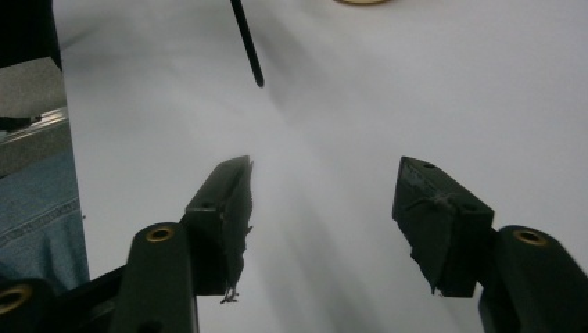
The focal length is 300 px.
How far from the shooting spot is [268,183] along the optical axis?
19.9 centimetres

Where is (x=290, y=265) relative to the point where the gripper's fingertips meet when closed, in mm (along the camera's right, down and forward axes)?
(-10, 49, 55)

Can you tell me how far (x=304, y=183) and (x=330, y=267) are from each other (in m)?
0.056

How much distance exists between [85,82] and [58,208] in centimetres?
13.7

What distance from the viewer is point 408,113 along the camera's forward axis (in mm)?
225

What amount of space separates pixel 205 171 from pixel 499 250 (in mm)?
179

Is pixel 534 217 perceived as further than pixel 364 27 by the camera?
No

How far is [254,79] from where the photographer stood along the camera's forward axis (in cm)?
25.9

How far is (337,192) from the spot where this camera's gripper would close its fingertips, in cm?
8.2

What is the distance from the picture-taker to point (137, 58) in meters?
0.292

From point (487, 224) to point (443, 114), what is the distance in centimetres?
17.4

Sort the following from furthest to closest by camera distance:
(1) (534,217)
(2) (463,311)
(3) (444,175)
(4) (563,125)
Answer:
(4) (563,125)
(1) (534,217)
(2) (463,311)
(3) (444,175)

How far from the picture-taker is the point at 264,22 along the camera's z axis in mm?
311

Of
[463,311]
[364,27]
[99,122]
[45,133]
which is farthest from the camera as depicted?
[45,133]

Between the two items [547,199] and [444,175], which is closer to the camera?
[444,175]

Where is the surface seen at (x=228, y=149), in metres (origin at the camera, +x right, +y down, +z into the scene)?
(-0.047, -0.012, 0.218)

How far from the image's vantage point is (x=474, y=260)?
7.2 centimetres

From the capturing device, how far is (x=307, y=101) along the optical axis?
23.9 centimetres

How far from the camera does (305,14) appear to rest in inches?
12.37

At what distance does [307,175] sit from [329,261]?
58mm

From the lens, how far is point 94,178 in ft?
0.698

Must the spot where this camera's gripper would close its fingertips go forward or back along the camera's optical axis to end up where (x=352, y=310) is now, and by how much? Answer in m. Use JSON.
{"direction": "forward", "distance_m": 0.040}

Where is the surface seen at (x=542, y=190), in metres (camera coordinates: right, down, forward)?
(0.151, 0.015, 0.181)

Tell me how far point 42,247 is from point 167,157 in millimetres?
198

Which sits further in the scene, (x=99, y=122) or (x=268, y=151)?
(x=99, y=122)

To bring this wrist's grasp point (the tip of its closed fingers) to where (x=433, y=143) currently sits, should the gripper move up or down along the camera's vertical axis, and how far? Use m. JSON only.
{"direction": "up", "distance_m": 0.022}

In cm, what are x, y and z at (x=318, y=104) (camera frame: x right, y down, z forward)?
(1.9, -4.8, 23.7)
